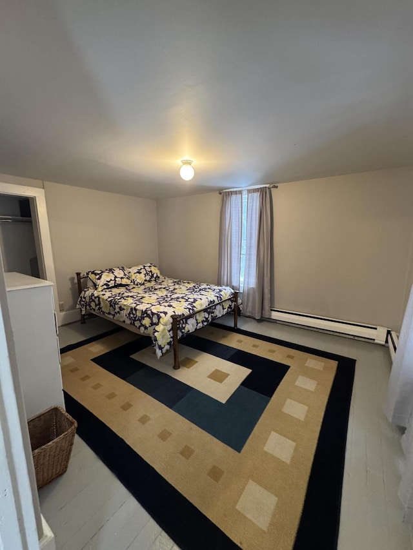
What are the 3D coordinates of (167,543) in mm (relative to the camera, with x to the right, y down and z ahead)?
(-178, 1226, 1004)

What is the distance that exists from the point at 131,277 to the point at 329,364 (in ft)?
10.2

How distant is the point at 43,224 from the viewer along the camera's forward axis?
10.0ft

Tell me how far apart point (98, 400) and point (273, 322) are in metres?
2.65

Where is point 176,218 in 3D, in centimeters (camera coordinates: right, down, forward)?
(-61, -115, 450)

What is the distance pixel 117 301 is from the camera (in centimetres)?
282

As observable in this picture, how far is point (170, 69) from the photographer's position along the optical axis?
106 centimetres

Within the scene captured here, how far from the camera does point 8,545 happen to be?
1.98 feet

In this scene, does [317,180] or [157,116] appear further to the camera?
[317,180]

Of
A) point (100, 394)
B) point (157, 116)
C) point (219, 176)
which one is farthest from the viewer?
point (219, 176)

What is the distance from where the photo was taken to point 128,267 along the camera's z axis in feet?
14.2

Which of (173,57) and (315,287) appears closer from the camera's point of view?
(173,57)

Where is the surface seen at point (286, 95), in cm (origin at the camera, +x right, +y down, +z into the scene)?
(46, -103, 126)

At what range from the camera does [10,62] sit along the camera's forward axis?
1.01m

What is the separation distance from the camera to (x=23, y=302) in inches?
51.9

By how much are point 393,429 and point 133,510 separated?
1807 mm

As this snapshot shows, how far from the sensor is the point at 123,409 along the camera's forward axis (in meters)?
1.79

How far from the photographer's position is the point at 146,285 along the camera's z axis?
3.83 metres

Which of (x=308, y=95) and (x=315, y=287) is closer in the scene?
(x=308, y=95)

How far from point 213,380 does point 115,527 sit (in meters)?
1.22

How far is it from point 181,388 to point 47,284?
140 cm

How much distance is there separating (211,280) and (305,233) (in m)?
1.82

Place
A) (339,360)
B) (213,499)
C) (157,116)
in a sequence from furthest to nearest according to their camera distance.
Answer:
(339,360) → (157,116) → (213,499)
